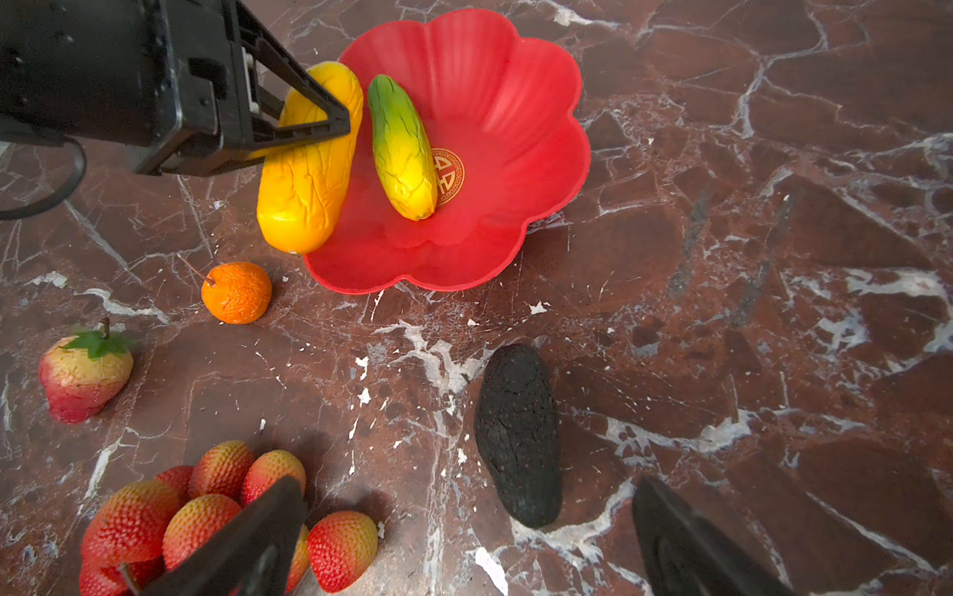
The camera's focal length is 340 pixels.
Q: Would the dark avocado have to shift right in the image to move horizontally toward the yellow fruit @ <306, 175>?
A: no
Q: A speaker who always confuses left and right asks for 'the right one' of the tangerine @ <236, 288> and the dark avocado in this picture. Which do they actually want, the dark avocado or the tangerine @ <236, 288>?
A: the tangerine
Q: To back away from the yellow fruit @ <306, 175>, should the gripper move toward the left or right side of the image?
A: right
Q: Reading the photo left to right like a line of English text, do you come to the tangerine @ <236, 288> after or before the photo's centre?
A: before
